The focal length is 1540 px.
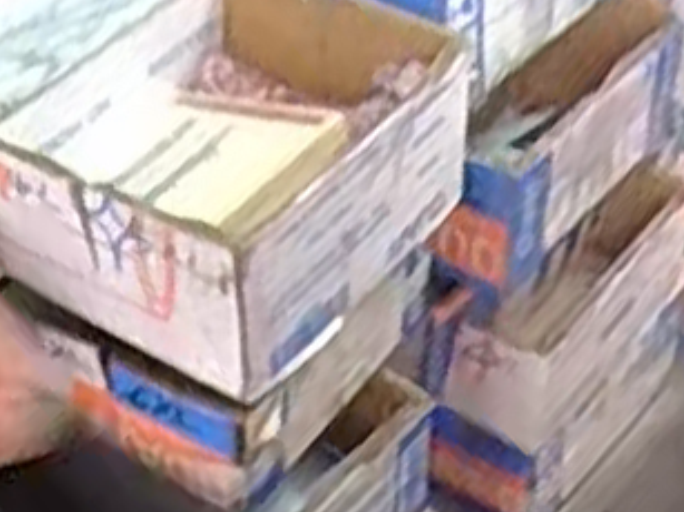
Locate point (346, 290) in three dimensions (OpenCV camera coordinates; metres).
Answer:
(0.002, 0.014, 0.623)

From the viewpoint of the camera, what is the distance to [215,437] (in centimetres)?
61.3

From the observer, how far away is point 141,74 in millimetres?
676

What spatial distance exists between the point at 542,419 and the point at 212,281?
10.91 inches

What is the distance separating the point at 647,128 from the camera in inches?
31.13

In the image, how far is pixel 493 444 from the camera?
826mm

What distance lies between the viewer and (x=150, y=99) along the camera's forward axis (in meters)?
0.68

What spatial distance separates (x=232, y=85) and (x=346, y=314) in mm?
137

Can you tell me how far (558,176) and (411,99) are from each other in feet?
0.46

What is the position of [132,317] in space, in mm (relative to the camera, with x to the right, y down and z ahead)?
(-83, 24, 608)

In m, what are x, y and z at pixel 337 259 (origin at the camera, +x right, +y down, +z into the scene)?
(-0.002, 0.001, 0.604)

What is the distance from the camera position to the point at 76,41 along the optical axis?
654 millimetres

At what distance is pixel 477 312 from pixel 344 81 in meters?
0.17

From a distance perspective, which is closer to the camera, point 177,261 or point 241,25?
point 177,261

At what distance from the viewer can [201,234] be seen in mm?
552

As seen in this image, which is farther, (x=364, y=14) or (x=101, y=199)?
(x=364, y=14)

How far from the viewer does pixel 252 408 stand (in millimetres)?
596

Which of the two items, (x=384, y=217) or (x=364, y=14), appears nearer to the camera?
(x=384, y=217)

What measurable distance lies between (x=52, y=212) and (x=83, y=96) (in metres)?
0.08

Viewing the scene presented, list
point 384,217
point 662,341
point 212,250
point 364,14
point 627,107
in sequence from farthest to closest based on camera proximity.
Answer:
point 662,341 → point 627,107 → point 364,14 → point 384,217 → point 212,250

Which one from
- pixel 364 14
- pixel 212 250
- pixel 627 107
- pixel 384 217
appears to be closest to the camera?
pixel 212 250

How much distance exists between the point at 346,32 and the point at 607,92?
137 millimetres

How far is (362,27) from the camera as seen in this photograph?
698 millimetres
